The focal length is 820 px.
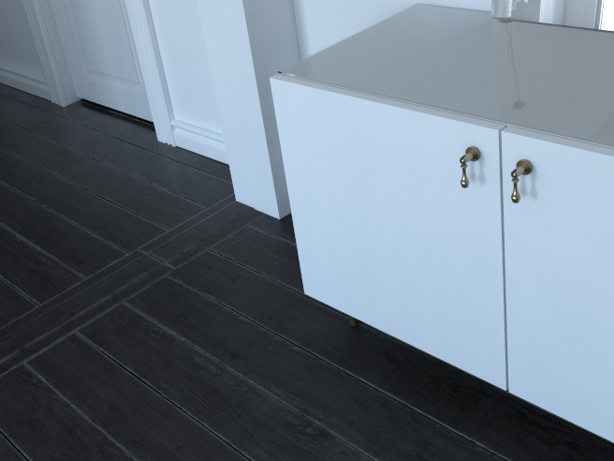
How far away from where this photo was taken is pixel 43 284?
2616 mm

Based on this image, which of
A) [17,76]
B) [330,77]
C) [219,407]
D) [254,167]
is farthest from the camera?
[330,77]

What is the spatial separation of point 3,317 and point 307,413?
107 centimetres

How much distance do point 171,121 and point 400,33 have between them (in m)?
4.07

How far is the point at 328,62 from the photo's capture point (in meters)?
6.78

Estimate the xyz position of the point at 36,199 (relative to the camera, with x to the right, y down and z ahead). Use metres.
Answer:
(-1.06, -0.12, 3.14)

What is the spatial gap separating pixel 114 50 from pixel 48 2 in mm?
513

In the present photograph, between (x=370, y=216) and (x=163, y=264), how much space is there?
98 centimetres

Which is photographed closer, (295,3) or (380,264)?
(380,264)

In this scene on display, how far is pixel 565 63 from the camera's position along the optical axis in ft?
25.8

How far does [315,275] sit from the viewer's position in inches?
83.2

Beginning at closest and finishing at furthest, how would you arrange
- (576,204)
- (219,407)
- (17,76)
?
(576,204) < (219,407) < (17,76)

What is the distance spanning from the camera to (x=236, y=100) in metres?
2.63

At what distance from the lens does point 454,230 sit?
1.69 meters

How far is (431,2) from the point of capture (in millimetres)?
2163

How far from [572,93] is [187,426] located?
693cm

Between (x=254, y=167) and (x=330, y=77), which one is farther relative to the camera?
(x=330, y=77)

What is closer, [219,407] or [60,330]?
[219,407]

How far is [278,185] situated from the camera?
8.92 ft

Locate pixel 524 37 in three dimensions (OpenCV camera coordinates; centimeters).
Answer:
(197, -176, 758)

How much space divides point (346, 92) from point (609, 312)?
661 mm

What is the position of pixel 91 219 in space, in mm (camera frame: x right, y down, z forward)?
(-782, -38, 2943)

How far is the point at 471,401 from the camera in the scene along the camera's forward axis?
6.44 ft
